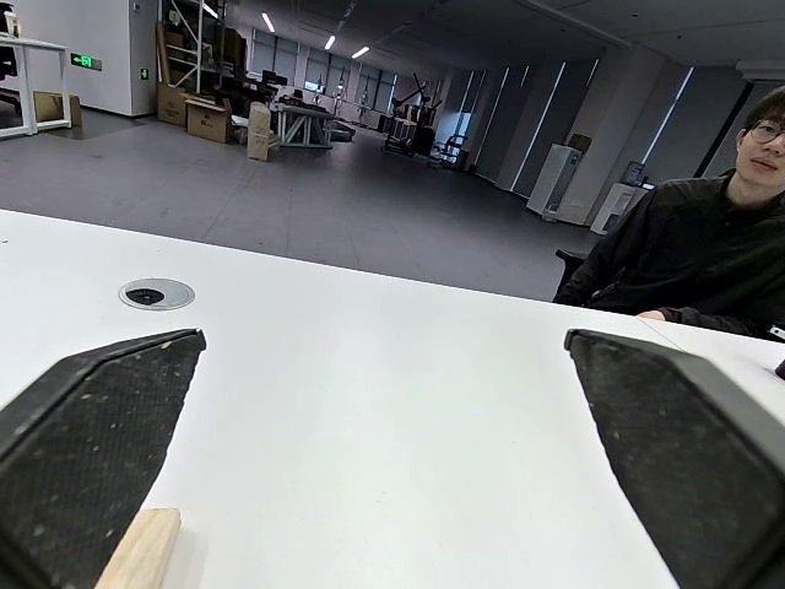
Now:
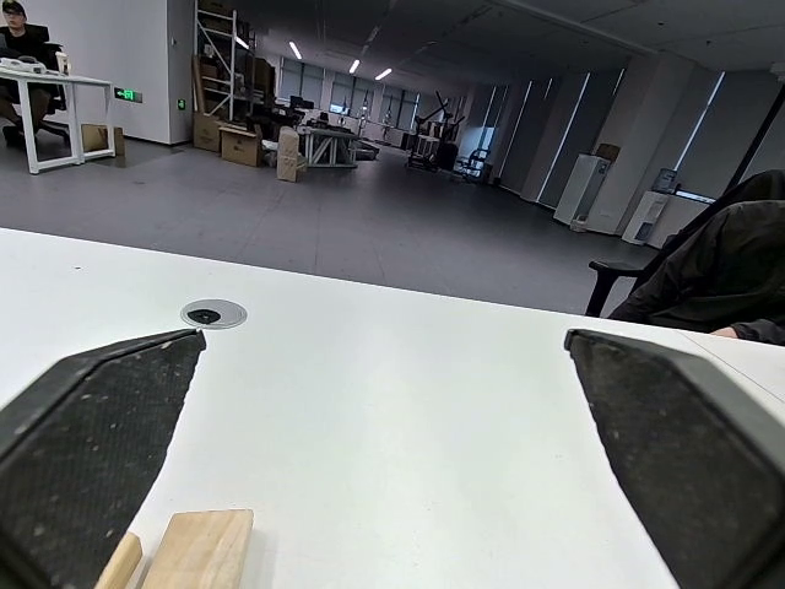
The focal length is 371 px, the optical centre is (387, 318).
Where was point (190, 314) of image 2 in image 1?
[130, 294]
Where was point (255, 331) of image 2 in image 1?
[205, 314]
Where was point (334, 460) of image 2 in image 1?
[280, 452]
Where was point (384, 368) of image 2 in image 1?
[342, 354]
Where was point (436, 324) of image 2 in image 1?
[399, 308]
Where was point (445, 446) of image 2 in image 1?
[401, 434]
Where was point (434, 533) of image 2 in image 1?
[384, 526]
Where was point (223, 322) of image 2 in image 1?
[167, 303]
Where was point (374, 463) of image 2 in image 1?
[324, 454]
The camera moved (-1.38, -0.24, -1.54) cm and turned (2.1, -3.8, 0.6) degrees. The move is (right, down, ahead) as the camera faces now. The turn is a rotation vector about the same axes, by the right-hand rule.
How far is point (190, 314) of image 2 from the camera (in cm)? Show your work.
In image 1: (130, 294)
Lens distortion: small
Without the rotation = (130, 294) rotated by (-2.1, 3.8, -0.6) degrees = (165, 311)
Shift in x = 165 − 190 = -25 px
Pixels from centre = 165 − 387 = -222 px
Depth = (focal length × move right − pixels from centre × move ahead) / shift = (371 × (-1.38) − (-222) × (-1.54)) / (-25) = (-511.98 − 341.88) / (-25) = -853.86 / (-25) = 34.2 cm
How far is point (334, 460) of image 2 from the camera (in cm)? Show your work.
In image 1: (280, 452)
Lens distortion: small
Without the rotation = (280, 452) rotated by (-2.1, 3.8, -0.6) degrees = (306, 466)
Shift in x = 306 − 334 = -28 px
Pixels from centre = 306 − 387 = -81 px
Depth = (focal length × move right − pixels from centre × move ahead) / shift = (371 × (-1.38) − (-81) × (-1.54)) / (-28) = (-511.98 − 124.74) / (-28) = -636.72 / (-28) = 22.7 cm
